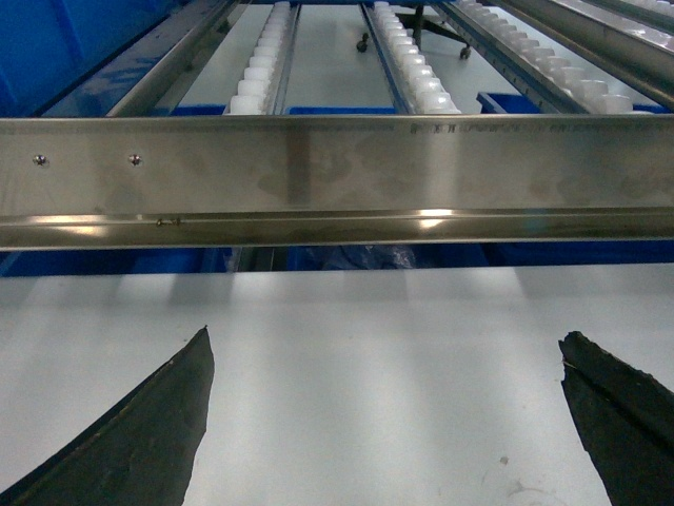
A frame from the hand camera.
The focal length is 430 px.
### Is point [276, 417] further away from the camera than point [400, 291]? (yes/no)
No

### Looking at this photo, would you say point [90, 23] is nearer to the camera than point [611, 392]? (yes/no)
No

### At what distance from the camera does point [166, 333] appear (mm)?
I'd estimate 349 millimetres.

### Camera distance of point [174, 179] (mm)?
That's 261 millimetres.

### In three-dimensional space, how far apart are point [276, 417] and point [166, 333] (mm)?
approx 119 millimetres

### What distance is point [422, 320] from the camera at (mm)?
The camera is 365 millimetres from point [422, 320].

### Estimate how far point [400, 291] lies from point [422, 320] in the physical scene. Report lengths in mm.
Approximately 35 millimetres.

